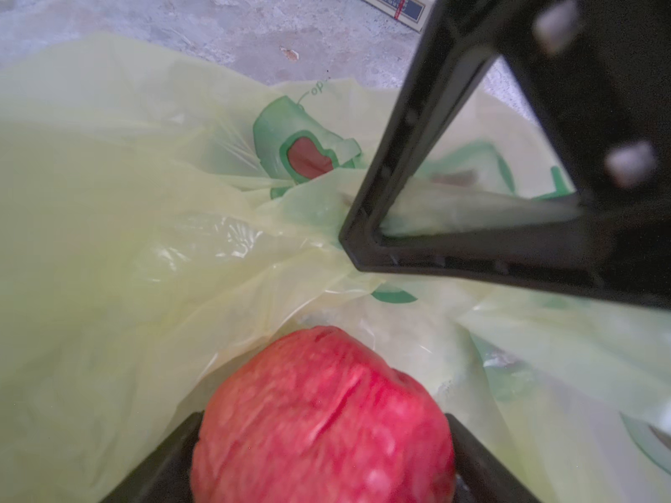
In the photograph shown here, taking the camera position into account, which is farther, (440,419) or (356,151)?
(356,151)

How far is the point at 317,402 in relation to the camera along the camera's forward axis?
66 mm

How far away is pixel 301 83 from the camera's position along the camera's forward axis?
0.516ft

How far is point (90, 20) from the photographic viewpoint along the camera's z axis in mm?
140

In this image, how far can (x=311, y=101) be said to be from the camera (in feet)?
0.51

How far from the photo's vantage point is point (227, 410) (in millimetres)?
68

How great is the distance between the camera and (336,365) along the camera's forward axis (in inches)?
2.85

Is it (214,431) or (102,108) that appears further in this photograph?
(102,108)

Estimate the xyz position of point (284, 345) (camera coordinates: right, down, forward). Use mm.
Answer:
(-15, 25, 79)

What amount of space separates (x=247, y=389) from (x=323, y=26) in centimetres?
19.0

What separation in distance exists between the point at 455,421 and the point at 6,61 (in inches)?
9.08

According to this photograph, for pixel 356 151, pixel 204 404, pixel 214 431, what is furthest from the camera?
pixel 356 151

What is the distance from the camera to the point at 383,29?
0.18 metres

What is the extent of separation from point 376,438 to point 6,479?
0.12 metres

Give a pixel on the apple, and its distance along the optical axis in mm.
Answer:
(325, 414), 64 mm

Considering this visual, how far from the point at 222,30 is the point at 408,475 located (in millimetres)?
201

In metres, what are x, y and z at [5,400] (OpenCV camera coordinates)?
(-0.111, 0.047, 0.088)

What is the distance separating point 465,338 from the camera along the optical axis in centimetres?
13.4
